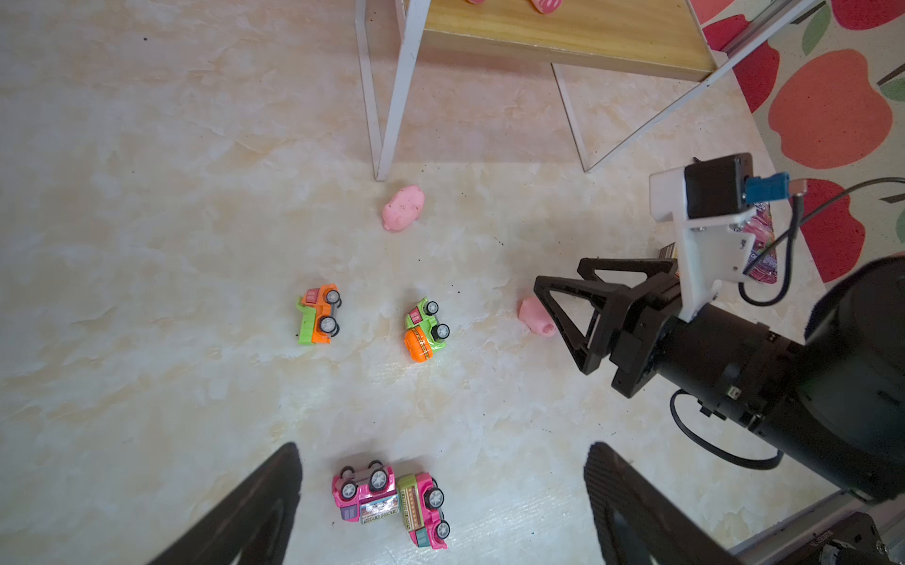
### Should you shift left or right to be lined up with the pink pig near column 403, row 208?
left

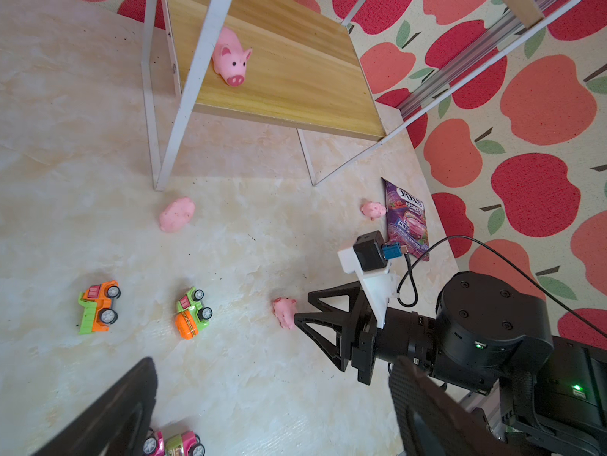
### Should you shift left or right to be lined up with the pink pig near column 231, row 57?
left

